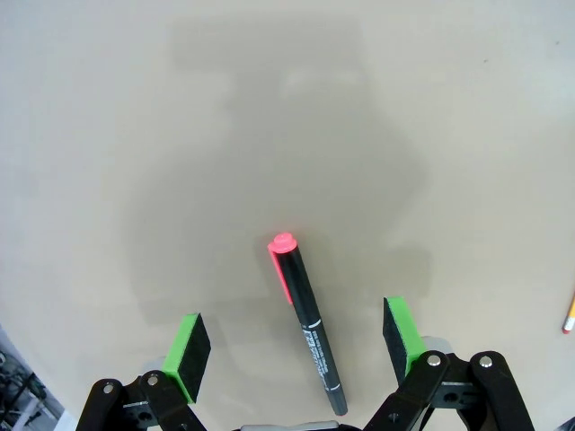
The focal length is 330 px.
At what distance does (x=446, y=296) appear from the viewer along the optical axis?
16.2 centimetres

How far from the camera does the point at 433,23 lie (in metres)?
0.11

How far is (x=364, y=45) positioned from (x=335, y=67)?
16 millimetres

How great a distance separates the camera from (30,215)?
14.3cm

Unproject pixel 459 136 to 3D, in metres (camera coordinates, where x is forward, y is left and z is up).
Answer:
(0.131, -0.077, 0.040)

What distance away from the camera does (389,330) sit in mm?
127

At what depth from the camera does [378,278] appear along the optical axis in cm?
15.7

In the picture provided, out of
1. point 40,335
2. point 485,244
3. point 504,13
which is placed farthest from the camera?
point 40,335

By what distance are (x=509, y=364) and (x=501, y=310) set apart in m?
0.06

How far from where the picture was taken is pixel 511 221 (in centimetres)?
14.6

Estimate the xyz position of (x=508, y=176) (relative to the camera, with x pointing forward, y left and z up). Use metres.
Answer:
(0.137, -0.110, 0.023)

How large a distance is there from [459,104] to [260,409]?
0.21 metres

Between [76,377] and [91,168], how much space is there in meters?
0.17

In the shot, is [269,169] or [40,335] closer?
[269,169]

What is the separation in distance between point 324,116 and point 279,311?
0.10m

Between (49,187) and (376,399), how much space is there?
0.779 feet

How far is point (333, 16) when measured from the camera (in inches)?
4.47

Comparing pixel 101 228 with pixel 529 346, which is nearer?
pixel 101 228

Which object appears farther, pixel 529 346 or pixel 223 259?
pixel 529 346

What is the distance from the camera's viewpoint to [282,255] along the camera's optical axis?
140mm

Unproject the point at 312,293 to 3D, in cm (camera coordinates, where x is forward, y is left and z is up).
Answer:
(15.1, -1.1, -3.3)

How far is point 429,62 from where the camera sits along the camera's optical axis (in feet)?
0.39

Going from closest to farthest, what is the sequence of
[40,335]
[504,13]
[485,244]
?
1. [504,13]
2. [485,244]
3. [40,335]
